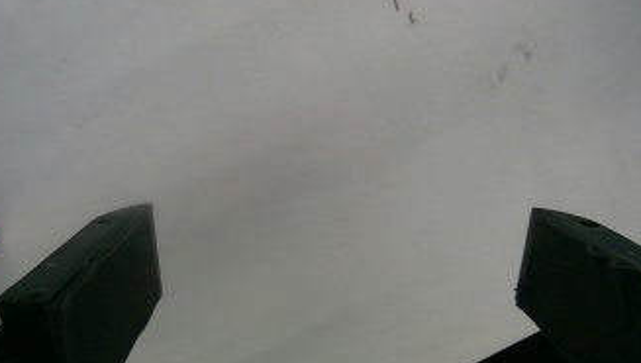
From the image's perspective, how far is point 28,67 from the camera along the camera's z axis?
0.500ft

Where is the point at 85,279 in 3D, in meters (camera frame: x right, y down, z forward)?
(-0.038, 0.016, 0.065)

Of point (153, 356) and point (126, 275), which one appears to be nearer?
point (126, 275)

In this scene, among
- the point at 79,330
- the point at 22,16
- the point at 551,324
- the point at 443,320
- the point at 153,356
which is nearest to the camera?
the point at 79,330

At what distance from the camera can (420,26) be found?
0.18 m

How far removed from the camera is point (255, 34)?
0.17 meters

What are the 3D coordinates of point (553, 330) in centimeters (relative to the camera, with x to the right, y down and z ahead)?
(4.6, 3.0, 8.6)

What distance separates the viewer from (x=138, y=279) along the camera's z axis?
0.282 feet

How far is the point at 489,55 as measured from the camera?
18.4cm

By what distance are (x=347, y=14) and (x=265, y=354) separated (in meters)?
0.14

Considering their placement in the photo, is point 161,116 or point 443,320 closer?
point 161,116

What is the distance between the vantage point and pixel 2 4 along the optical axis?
0.15 meters

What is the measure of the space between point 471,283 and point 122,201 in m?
0.15

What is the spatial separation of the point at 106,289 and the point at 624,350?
0.09m

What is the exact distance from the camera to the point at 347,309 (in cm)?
18.5

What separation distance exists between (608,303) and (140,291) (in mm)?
88

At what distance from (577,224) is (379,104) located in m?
0.10

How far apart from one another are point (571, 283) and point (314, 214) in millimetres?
109

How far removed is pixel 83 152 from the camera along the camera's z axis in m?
0.16

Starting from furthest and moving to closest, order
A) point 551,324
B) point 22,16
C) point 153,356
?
point 153,356
point 22,16
point 551,324

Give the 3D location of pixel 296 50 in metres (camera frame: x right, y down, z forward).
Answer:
(-0.010, -0.052, 0.169)

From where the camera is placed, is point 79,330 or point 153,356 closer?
point 79,330

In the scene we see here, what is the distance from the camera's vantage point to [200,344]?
0.18 meters
